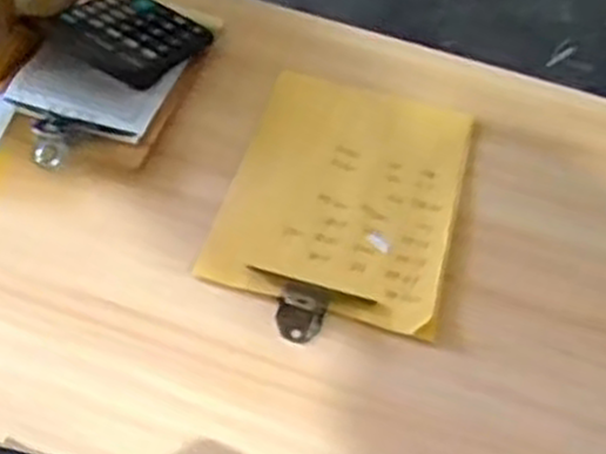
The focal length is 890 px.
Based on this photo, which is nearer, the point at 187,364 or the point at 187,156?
the point at 187,364

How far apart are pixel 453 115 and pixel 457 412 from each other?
0.32m

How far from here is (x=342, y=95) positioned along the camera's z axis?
0.82 m

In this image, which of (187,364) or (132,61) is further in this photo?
(132,61)

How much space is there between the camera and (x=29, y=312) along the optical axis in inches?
24.94

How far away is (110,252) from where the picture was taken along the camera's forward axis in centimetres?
67.6

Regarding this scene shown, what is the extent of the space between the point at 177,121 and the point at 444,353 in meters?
0.30

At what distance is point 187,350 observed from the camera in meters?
0.63

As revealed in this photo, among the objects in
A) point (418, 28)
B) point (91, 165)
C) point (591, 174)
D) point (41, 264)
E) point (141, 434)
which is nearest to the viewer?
point (141, 434)

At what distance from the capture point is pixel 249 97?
810 millimetres

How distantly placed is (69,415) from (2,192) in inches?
8.28

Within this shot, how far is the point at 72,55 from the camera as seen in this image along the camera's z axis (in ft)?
2.51

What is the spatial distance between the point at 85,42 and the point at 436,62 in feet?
1.11

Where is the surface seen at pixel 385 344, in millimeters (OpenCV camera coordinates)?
(59, 84, 645)

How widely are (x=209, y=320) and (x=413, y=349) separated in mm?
148

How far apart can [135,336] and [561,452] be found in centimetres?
29.9

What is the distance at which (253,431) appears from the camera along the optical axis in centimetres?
59.3

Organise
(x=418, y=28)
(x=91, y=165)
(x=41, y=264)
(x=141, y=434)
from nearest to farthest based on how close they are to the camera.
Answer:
(x=141, y=434), (x=41, y=264), (x=91, y=165), (x=418, y=28)

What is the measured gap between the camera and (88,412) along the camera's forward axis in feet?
1.93

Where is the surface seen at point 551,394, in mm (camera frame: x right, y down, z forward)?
(173, 117, 635)

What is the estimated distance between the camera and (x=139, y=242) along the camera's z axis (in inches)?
27.12

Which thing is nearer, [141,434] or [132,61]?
[141,434]

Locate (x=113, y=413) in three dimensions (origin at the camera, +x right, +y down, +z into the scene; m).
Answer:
(-0.126, 0.123, 0.589)
